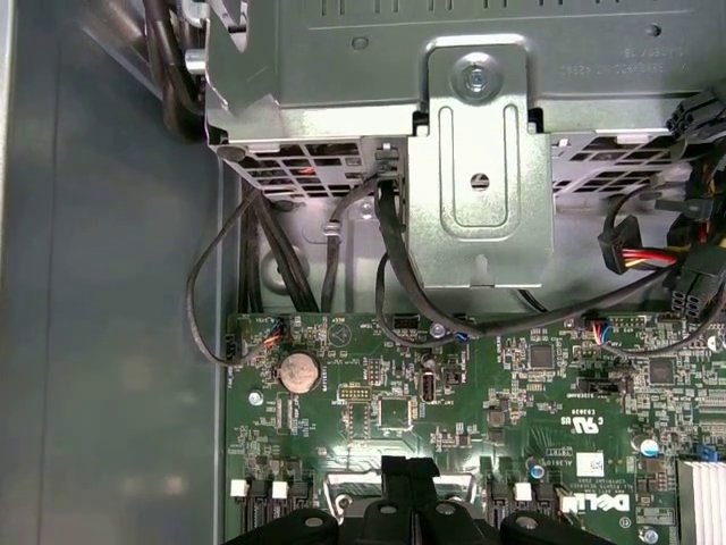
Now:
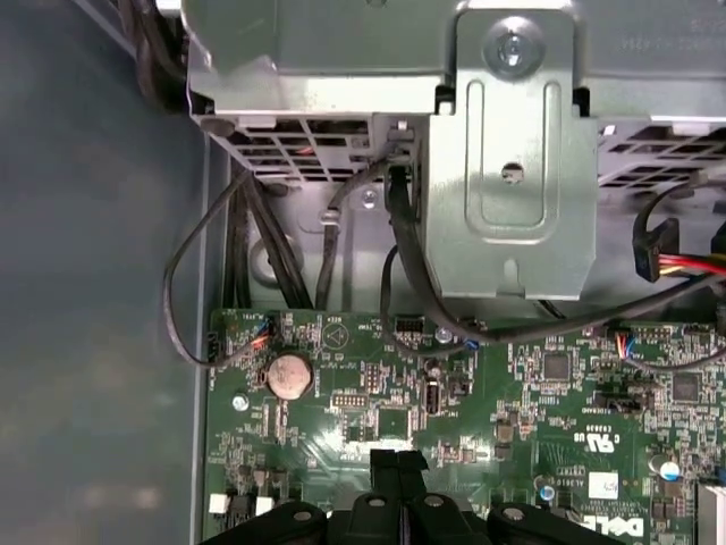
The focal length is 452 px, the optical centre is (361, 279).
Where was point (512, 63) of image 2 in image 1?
[476, 90]
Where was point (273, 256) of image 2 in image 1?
[282, 264]
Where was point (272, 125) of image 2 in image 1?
[277, 150]
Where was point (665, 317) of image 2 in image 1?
[640, 308]
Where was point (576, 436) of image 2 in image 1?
[563, 419]
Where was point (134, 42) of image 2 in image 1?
[161, 87]
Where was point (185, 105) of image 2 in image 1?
[203, 136]
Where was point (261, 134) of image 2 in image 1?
[268, 158]
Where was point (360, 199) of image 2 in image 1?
[358, 211]
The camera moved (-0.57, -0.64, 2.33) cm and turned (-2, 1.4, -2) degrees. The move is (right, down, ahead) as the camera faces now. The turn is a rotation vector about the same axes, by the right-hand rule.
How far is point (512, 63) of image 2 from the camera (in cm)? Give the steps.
Match in image 1: (476, 90)
Lens distortion: small
With the camera's turn undone = (476, 90) rotated by (2, -1.4, 2) degrees = (473, 76)
Parallax in x = 473 - 512 = -39 px
Pixels from centre = 473 - 361 = 112 px
Depth = (focal length * move right - pixels from centre * move ahead) / parallax = (452 * (-0.57) - 112 * 2.33) / (-39) = (-257.64 - 260.96) / (-39) = -518.6 / (-39) = 13.3 cm
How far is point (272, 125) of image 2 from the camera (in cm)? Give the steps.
Match in image 1: (277, 150)
Lens distortion: small
With the camera's turn undone = (277, 150) rotated by (2, -1.4, 2) degrees = (269, 129)
Parallax in y = 129 - 125 = 4 px, too small to triangulate
Depth: about 14.3 cm
